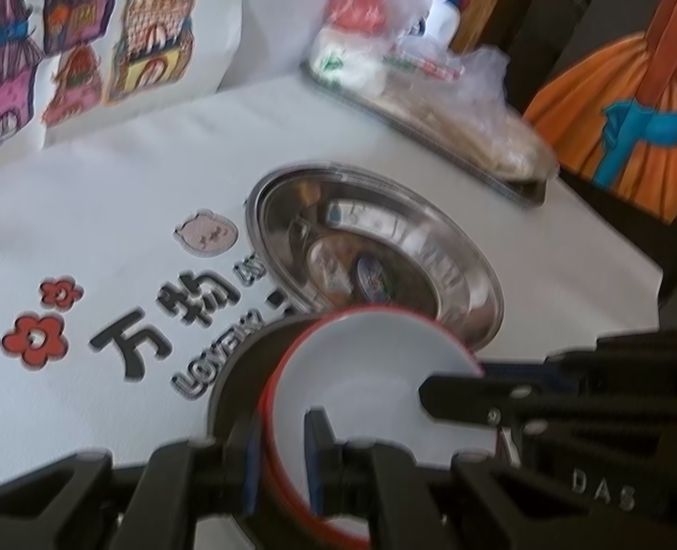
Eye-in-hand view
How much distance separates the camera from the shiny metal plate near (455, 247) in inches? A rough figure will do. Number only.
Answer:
14
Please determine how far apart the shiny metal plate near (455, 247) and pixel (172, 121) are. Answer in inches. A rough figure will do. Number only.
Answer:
10
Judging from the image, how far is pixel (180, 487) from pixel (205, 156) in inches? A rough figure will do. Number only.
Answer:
13
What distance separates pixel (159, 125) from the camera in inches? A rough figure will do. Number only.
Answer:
15
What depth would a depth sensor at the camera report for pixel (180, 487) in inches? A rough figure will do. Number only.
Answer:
3
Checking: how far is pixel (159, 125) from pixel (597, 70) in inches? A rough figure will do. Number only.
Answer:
35
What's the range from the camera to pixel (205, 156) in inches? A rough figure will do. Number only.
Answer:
15
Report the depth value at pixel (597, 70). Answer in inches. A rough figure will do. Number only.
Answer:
35
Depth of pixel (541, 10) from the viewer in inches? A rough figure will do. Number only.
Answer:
31
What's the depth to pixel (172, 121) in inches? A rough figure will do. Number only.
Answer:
15
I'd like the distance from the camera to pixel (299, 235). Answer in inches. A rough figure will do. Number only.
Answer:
12
